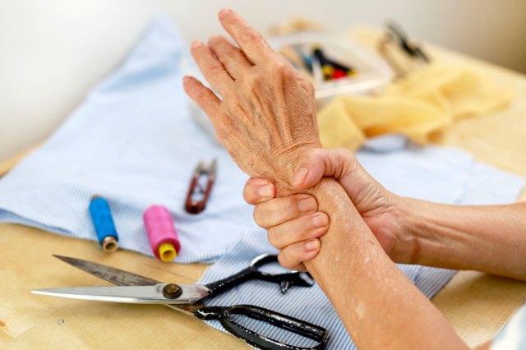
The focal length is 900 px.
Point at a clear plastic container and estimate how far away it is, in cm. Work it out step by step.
Location: (341, 55)
Opposite edges: (270, 39), (387, 83)
Apparent span = √((387 − 270)² + (83 − 39)²) = 125 px
Real span ≈ 16.2 cm
Depth = focal length × real span / apparent span = 900 × 16.2 / 125 = 116.6 cm
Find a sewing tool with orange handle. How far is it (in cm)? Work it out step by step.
Location: (200, 186)
Opposite edges: (191, 213), (214, 159)
Apparent span = √((214 − 191)² + (213 − 159)²) = 59 px
Real span ≈ 6.2 cm
Depth = focal length × real span / apparent span = 900 × 6.2 / 59 = 94.6 cm
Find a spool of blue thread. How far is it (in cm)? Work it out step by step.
Location: (103, 223)
Opposite edges: (95, 195), (112, 251)
Apparent span = √((112 − 95)² + (251 − 195)²) = 59 px
Real span ≈ 5.7 cm
Depth = focal length × real span / apparent span = 900 × 5.7 / 59 = 86.9 cm
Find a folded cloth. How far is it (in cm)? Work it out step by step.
Location: (412, 107)
Opposite edges: (320, 128), (510, 89)
Apparent span = √((510 − 320)² + (128 − 89)²) = 194 px
Real span ≈ 23.1 cm
Depth = focal length × real span / apparent span = 900 × 23.1 / 194 = 107.2 cm
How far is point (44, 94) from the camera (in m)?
1.048
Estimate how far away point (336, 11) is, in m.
1.412
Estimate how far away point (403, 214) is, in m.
0.847
